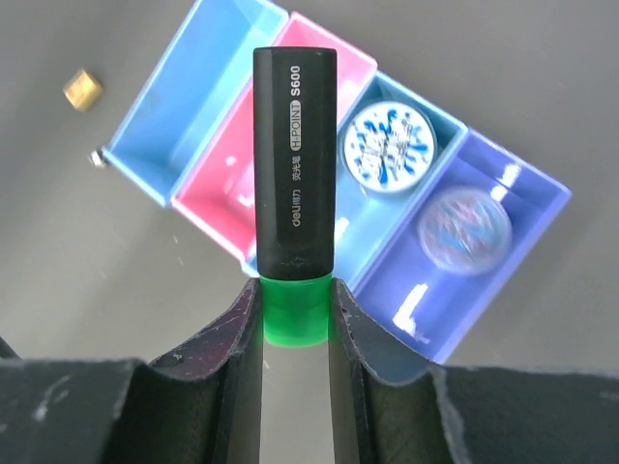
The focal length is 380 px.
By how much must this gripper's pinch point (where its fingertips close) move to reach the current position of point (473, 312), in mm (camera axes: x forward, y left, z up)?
(98, -111, -31)

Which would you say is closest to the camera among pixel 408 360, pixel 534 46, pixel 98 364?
pixel 98 364

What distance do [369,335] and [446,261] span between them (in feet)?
0.65

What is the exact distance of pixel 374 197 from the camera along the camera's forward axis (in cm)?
30.1

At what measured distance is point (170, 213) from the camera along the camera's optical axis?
1.225 ft

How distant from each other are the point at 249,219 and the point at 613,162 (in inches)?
11.77

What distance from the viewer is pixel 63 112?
40.0cm

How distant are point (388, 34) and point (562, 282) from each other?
250 millimetres

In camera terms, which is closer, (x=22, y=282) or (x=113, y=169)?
(x=113, y=169)

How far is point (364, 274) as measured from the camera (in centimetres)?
26.1

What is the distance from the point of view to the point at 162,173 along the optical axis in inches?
13.40

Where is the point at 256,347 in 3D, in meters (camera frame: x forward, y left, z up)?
(0.099, 0.014, -0.029)

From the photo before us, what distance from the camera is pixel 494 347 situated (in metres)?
0.31

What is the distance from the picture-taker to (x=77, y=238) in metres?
0.40

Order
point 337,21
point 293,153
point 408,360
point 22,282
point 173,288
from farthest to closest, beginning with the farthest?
point 22,282 → point 173,288 → point 337,21 → point 293,153 → point 408,360

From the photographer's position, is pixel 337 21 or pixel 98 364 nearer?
pixel 98 364

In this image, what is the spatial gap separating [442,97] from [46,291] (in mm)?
444

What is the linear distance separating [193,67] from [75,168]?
18.1cm

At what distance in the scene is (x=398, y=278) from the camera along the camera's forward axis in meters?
0.32

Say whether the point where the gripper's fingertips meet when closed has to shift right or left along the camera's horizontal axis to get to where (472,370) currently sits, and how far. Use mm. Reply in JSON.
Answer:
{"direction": "right", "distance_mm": 18}

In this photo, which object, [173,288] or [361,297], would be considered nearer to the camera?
[361,297]

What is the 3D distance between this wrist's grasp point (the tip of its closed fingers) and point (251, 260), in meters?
0.14

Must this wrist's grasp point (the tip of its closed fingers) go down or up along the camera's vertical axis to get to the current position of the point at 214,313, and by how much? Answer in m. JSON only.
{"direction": "down", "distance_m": 0.055}

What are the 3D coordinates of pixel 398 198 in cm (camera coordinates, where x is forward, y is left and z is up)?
(27.3, -6.4, 2.6)

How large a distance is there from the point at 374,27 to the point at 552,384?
1.157 ft

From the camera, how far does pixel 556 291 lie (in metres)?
0.30

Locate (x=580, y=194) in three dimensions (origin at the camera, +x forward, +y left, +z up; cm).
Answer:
(29.3, -21.2, 3.2)
